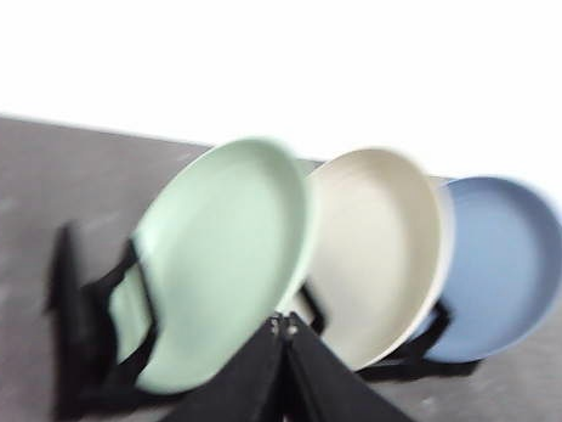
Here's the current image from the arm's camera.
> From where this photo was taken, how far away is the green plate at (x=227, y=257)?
42.6cm.
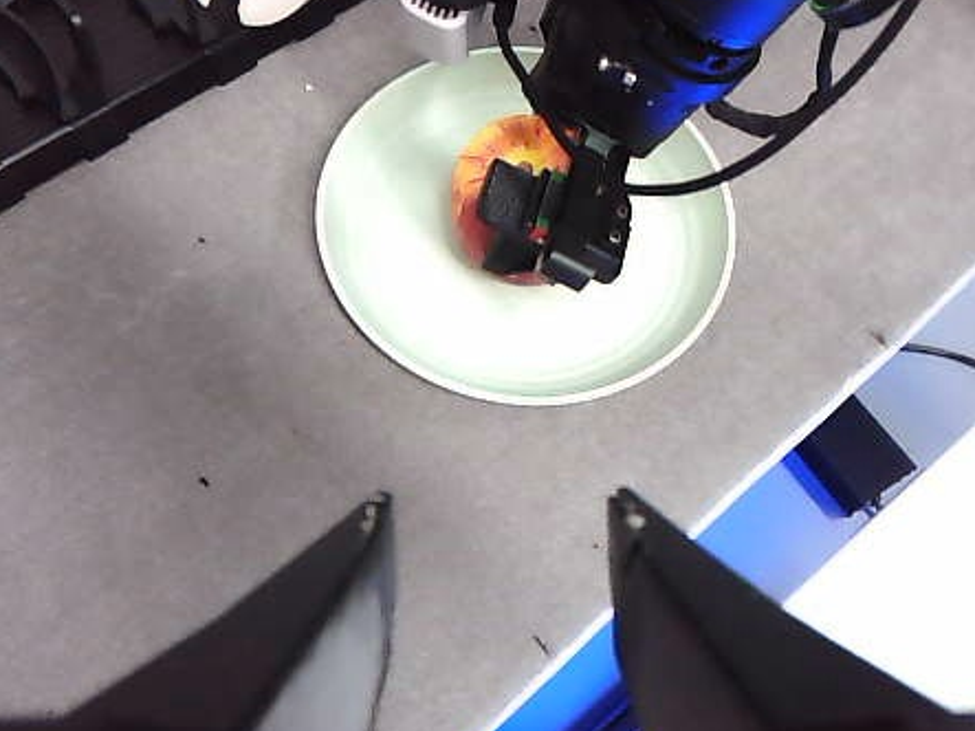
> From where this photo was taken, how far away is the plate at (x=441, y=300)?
47.2cm.
